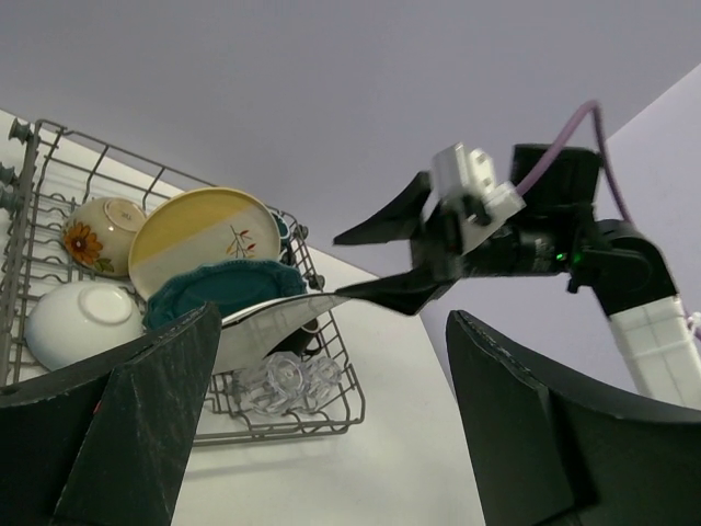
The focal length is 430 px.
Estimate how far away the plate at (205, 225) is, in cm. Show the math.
Real span ≈ 19.2 cm
Opposite edges: (129, 257), (270, 213)
Span in pixels = √((270 - 129)² + (257 - 213)²) = 148 px
Distance = focal length × real span / span in pixels = 430 × 19.2 / 148 = 55.8 cm
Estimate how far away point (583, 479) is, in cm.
6.4
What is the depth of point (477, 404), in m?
0.115
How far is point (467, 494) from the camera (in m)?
0.822
